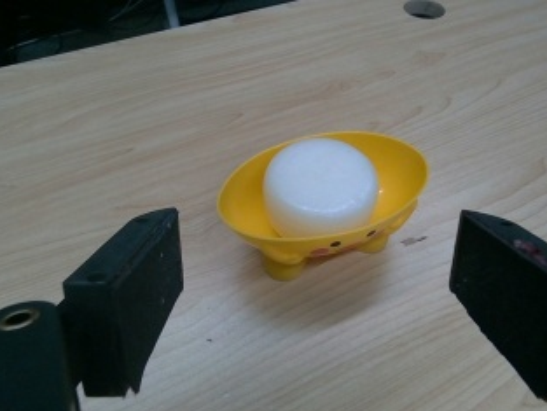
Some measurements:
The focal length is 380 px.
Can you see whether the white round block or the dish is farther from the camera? the dish
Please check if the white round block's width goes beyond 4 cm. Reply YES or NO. YES
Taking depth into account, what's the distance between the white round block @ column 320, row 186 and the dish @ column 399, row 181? 6.3 cm
